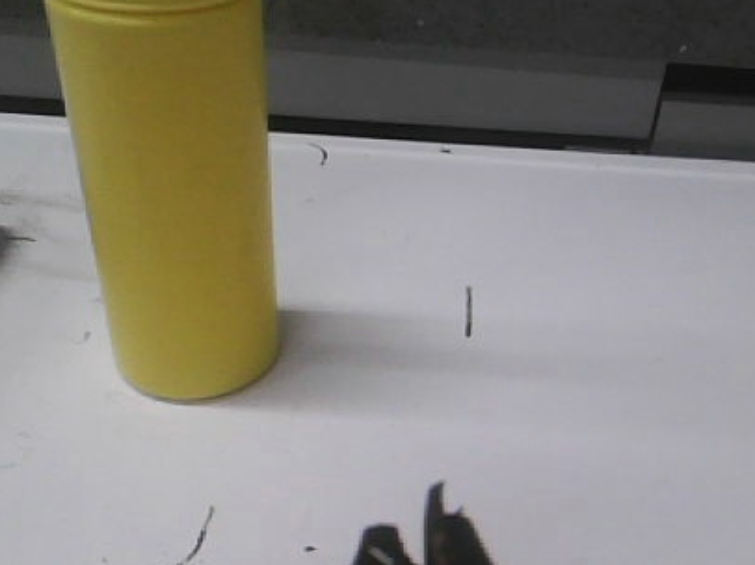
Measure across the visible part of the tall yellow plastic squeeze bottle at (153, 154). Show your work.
True size ≈ 5.8 cm
Opposite edges: (79, 163), (267, 142)
Apparent size = sqrt((267 - 79)^2 + (163 - 142)^2) = 189 px
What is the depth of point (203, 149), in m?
0.279
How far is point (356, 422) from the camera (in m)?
0.334
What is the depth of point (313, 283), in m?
0.407
